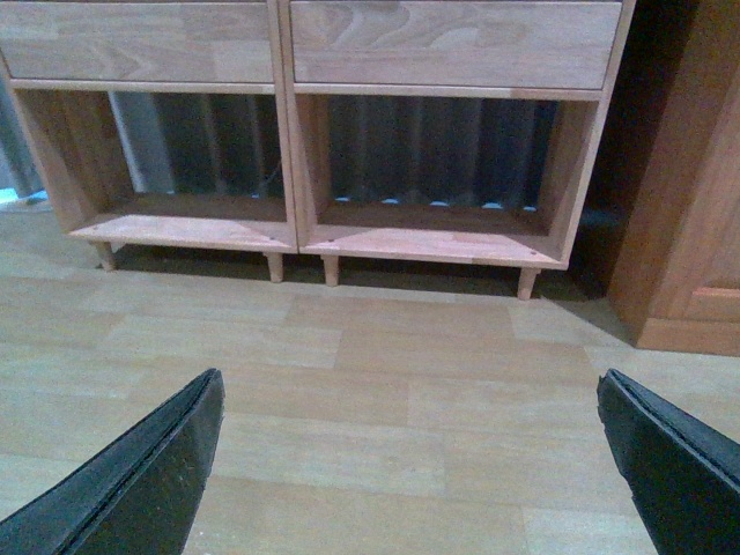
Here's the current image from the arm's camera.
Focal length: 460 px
**The spot at pixel (655,493) nearer to the lens than the spot at pixel (209,295)?
[1] Yes
[2] No**
1

**which is nearer, the spot at pixel (180,192) or the darker wooden cabinet @ (694,208)
[1] the spot at pixel (180,192)
[2] the darker wooden cabinet @ (694,208)**
2

**Which has the lower depth value, the spot at pixel (509,507) or the spot at pixel (98,500)?
[1] the spot at pixel (98,500)
[2] the spot at pixel (509,507)**
1

